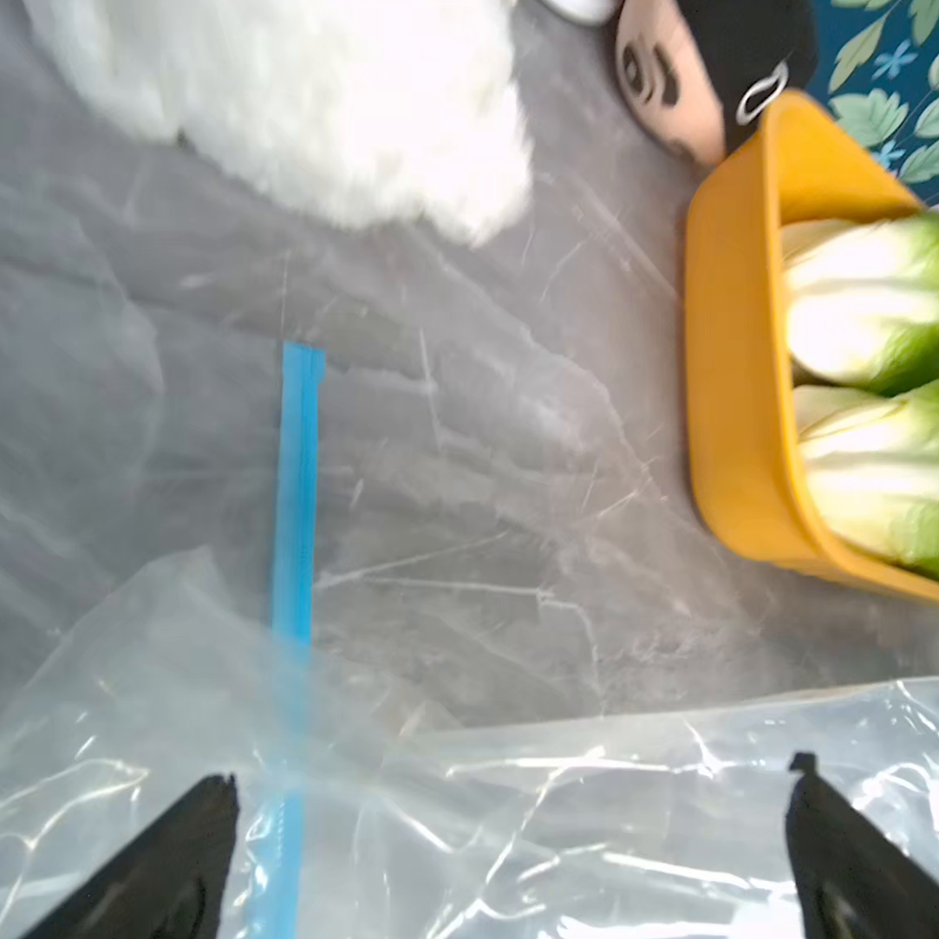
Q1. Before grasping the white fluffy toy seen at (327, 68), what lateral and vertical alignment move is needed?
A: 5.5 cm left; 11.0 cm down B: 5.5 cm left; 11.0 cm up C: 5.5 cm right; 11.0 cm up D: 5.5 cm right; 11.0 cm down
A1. B

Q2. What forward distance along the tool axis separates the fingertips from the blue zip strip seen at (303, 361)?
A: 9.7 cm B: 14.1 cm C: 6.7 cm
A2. B

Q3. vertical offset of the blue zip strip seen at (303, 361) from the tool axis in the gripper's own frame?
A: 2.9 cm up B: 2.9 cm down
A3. A

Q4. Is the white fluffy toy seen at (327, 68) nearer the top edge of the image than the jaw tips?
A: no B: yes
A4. B

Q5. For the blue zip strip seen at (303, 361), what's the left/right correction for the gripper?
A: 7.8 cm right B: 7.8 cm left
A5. B

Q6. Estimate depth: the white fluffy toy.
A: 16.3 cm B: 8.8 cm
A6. A

